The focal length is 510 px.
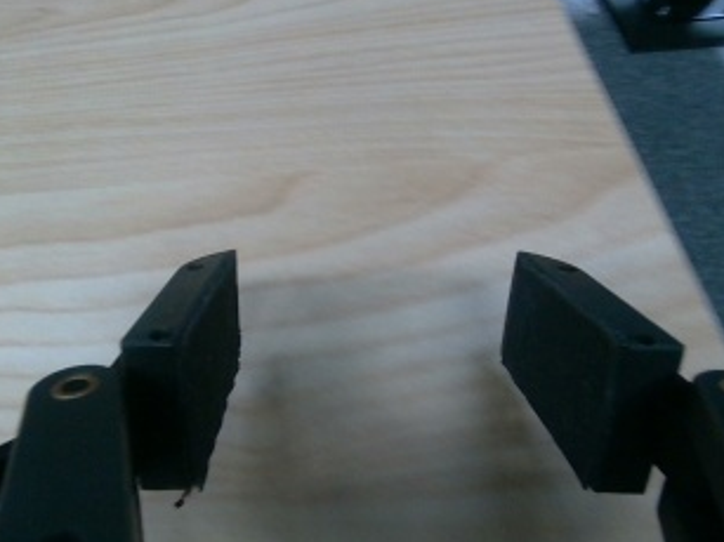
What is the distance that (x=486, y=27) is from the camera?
0.583ft

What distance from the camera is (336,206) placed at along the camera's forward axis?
139 mm

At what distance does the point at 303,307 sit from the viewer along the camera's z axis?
4.87 inches

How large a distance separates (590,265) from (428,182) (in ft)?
0.152

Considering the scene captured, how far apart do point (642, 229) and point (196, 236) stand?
115 mm

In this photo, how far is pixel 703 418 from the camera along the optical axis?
0.064 metres

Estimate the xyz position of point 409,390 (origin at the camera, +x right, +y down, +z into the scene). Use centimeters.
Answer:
(1.0, 2.6, 11.4)

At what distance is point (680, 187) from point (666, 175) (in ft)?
0.113

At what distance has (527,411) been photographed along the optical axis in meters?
0.112

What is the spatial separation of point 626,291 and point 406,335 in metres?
0.054

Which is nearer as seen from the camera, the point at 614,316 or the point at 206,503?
the point at 614,316

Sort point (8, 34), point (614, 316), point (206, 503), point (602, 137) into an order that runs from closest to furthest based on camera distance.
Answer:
1. point (614, 316)
2. point (206, 503)
3. point (602, 137)
4. point (8, 34)

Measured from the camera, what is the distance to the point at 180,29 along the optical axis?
181 millimetres

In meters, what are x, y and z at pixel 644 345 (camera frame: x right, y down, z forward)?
(0.036, 0.010, 0.068)

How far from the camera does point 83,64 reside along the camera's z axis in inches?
6.77

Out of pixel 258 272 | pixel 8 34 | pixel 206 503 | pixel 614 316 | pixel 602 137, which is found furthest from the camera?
pixel 8 34

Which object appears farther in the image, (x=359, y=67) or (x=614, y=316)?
(x=359, y=67)

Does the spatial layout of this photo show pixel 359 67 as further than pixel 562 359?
Yes

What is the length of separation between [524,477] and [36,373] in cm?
11.1

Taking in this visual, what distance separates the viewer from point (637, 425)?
0.072m

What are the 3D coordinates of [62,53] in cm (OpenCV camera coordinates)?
(-10.8, -7.9, 17.5)

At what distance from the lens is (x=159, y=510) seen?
0.101 meters

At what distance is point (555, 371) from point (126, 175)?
12.5 cm
